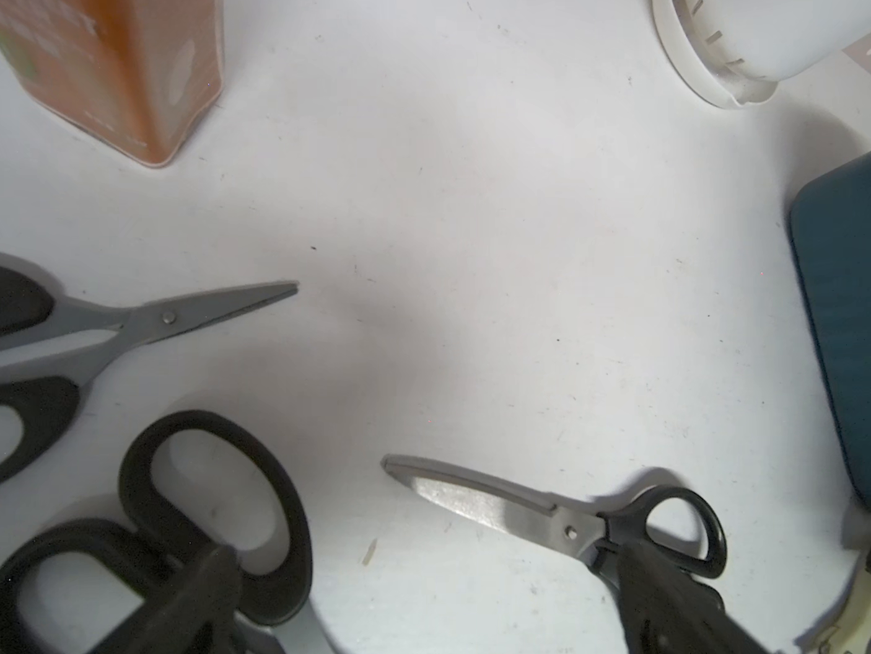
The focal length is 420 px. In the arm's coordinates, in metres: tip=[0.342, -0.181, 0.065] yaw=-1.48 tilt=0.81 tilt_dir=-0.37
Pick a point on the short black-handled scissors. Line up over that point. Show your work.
Short black-handled scissors: pixel (520, 511)
Where the gripper would land: (361, 516)
Error right in the picture ≈ 0.063 m
Error up in the picture ≈ -0.002 m
Picture right, in the arm's axes = (cos(yaw), sin(yaw)) = (cos(-1.48), sin(-1.48)) = (0.091, -0.996)
Picture up, in the arm's axes = (-sin(yaw), cos(yaw)) = (0.996, 0.091)
Move = error right * picture right + error up * picture up = 0.063 * (0.091, -0.996) + (-0.002) * (0.996, 0.091) = (0.004, -0.063) m
New position = tip + move = (0.342, -0.181) + (0.004, -0.063) = (0.346, -0.244) m
Length of the move = sqrt(0.004^2 + (-0.063)^2) = 0.063 m
Lined up to begin with (within 0.02 m)? 0.063 >= 0.02, so no
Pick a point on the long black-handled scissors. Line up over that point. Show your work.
Long black-handled scissors: pixel (170, 542)
Where the gripper would land: (361, 516)
Error right in the picture ≈ -0.055 m
Error up in the picture ≈ 0.000 m
Picture right, in the arm's axes = (cos(yaw), sin(yaw)) = (cos(-1.48), sin(-1.48)) = (0.091, -0.996)
Picture up, in the arm's axes = (-sin(yaw), cos(yaw)) = (0.996, 0.091)
Move = error right * picture right + error up * picture up = -0.055 * (0.091, -0.996) + 0.000 * (0.996, 0.091) = (-0.005, 0.055) m
New position = tip + move = (0.342, -0.181) + (-0.005, 0.055) = (0.337, -0.126) m
Length of the move = sqrt((-0.005)^2 + 0.055^2) = 0.055 m
Lined up to begin with (within 0.02 m)? 0.055 >= 0.02, so no
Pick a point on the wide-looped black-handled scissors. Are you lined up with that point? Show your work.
Wide-looped black-handled scissors: pixel (37, 387)
Where the gripper would land: (361, 516)
Error right in the picture ≈ -0.092 m
Error up in the picture ≈ 0.037 m
Picture right, in the arm's axes = (cos(yaw), sin(yaw)) = (cos(-1.48), sin(-1.48)) = (0.091, -0.996)
Picture up, in the arm's axes = (-sin(yaw), cos(yaw)) = (0.996, 0.091)
Move = error right * picture right + error up * picture up = -0.092 * (0.091, -0.996) + 0.037 * (0.996, 0.091) = (0.028, 0.095) m
New position = tip + move = (0.342, -0.181) + (0.028, 0.095) = (0.370, -0.086) m
Length of the move = sqrt(0.028^2 + 0.095^2) = 0.099 m
Lined up (within 0.02 m)? 0.099 >= 0.02, so no
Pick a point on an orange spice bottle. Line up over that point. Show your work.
Orange spice bottle: pixel (103, 30)
Where the gripper would land: (361, 516)
Error right in the picture ≈ -0.076 m
Error up in the picture ≈ 0.104 m
Picture right, in the arm's axes = (cos(yaw), sin(yaw)) = (cos(-1.48), sin(-1.48)) = (0.091, -0.996)
Picture up, in the arm's axes = (-sin(yaw), cos(yaw)) = (0.996, 0.091)
Move = error right * picture right + error up * picture up = -0.076 * (0.091, -0.996) + 0.104 * (0.996, 0.091) = (0.097, 0.085) m
New position = tip + move = (0.342, -0.181) + (0.097, 0.085) = (0.439, -0.096) m
Length of the move = sqrt(0.097^2 + 0.085^2) = 0.129 m
Lined up to begin with (within 0.02 m)? 0.129 >= 0.02, so no
